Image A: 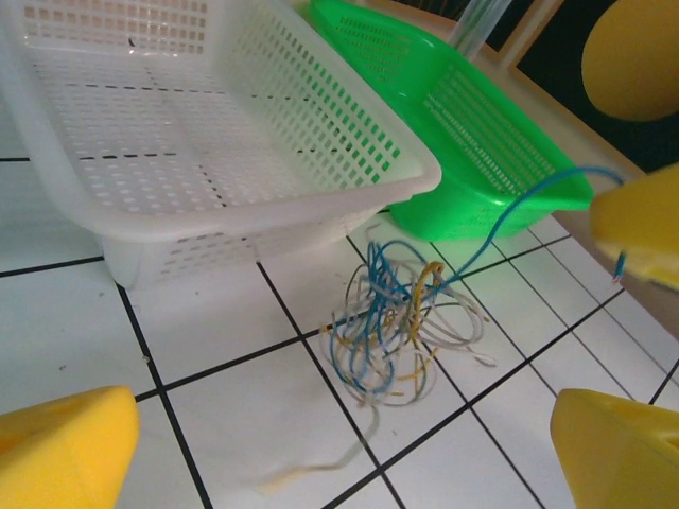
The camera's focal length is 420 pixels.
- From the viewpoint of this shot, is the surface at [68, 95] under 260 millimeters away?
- nope
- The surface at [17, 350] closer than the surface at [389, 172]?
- yep
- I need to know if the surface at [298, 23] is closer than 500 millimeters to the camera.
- yep
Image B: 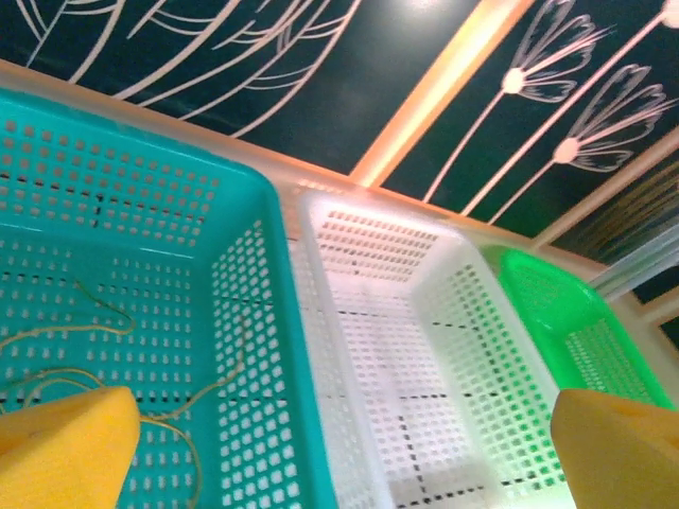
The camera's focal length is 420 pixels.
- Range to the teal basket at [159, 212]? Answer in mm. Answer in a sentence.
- I'd say 371 millimeters.
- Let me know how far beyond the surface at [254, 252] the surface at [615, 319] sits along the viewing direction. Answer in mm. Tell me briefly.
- Just about 308 millimeters.
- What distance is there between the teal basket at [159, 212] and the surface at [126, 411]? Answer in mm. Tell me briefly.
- Around 312 millimeters, point to point.
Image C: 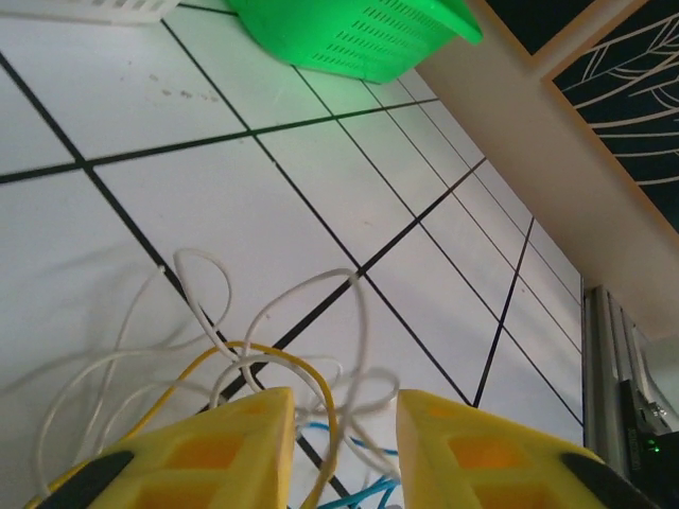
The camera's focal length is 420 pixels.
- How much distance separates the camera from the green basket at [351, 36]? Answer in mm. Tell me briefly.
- Somewhere near 296 millimeters.
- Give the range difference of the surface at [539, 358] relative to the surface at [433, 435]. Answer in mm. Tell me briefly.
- 257 millimeters.
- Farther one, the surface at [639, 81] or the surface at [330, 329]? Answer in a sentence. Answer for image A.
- The surface at [639, 81] is further away.
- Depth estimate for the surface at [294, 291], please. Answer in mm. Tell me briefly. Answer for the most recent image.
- Looks like 192 millimeters.
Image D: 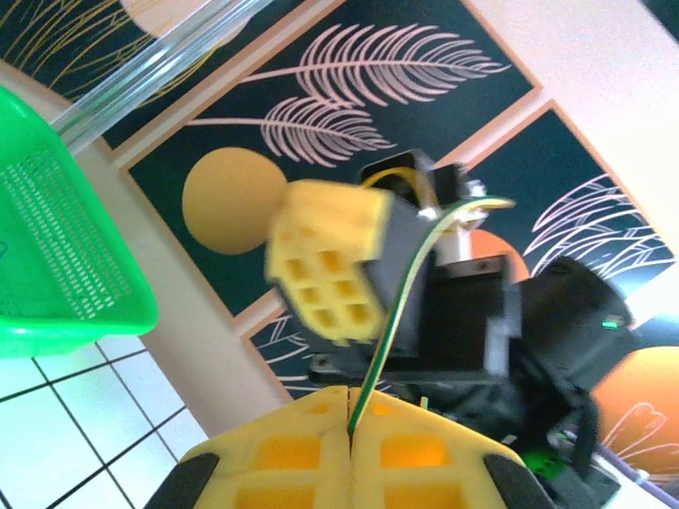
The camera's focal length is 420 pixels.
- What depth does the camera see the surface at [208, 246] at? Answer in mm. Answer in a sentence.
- It's 689 millimeters away.
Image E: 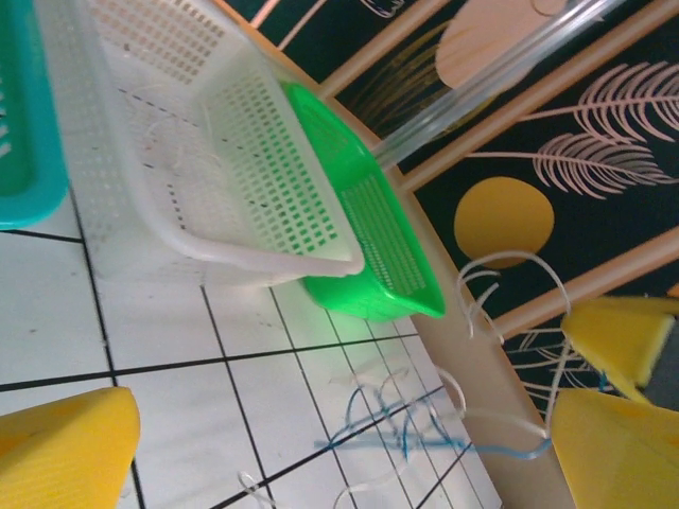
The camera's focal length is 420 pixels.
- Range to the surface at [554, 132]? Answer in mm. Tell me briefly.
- Depth: 769 millimeters.
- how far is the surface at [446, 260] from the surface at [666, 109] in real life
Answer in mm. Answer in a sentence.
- They're about 439 millimeters apart.
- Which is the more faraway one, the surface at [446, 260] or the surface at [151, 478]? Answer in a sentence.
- The surface at [446, 260] sits farther back.
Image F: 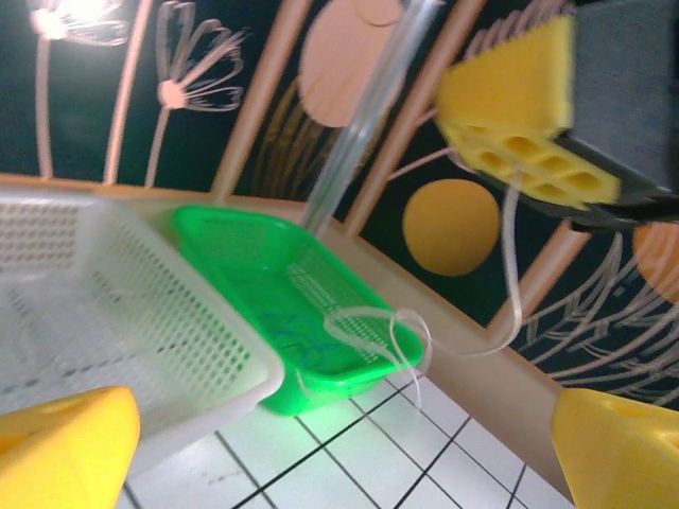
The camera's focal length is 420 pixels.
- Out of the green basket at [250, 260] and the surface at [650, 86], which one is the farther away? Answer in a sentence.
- I'd go with the green basket at [250, 260].
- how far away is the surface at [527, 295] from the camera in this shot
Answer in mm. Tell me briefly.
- 690 millimeters or so.
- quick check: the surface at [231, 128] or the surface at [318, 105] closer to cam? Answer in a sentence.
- The surface at [231, 128] sits closer.
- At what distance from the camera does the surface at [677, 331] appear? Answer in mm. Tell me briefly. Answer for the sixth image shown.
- Roughly 582 millimeters.
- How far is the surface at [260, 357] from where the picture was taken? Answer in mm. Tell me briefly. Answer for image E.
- Around 388 millimeters.
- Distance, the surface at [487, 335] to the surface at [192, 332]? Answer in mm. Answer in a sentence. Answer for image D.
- It's about 601 millimeters.
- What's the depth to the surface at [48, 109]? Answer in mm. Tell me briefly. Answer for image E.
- Around 193 millimeters.
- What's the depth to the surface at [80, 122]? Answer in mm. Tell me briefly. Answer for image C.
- Close to 165 millimeters.
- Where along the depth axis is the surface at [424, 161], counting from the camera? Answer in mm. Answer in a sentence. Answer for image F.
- It's about 779 millimeters away.
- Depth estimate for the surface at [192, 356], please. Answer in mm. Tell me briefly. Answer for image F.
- Close to 444 millimeters.
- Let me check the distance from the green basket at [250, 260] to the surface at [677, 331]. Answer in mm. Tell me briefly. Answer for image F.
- Straight line: 659 millimeters.
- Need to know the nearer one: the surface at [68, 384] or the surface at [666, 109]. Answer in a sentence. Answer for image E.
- It's the surface at [68, 384].
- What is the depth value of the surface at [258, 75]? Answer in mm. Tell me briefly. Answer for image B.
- About 346 millimeters from the camera.
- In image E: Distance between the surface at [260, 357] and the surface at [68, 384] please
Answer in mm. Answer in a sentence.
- They're about 171 millimeters apart.
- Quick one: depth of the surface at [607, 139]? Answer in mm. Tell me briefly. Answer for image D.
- Around 650 millimeters.
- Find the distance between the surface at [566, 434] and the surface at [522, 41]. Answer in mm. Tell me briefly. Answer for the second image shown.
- Close to 385 millimeters.
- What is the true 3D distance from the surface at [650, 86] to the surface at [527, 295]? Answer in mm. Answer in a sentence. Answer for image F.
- I get 627 millimeters.
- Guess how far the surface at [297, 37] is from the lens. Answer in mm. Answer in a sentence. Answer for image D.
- That's 692 millimeters.
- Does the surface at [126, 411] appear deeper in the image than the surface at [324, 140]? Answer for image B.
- nope
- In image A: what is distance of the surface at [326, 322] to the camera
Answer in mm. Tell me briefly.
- 318 millimeters or so.
